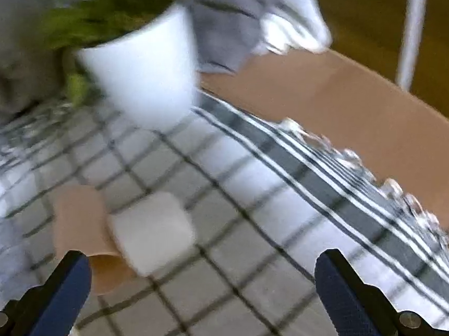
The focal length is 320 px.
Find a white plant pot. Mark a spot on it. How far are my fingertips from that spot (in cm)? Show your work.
Where the fingertips would meet: at (204, 254), depth ≈ 12.9 cm
White plant pot: at (146, 71), depth ≈ 35.1 cm
Forward = object depth - fingertip depth = 35.1 - 12.9 = 22.2 cm
Right of the fingertips ≈ -6.3 cm
Down from the fingertips ≈ -14.4 cm
Straight-line distance = √(forward² + right² + down²) = √(22.2² + (-6.3)² + (-14.4)²) = 27.2 cm
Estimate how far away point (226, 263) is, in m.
0.300
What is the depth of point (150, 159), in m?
0.407
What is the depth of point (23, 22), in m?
0.364
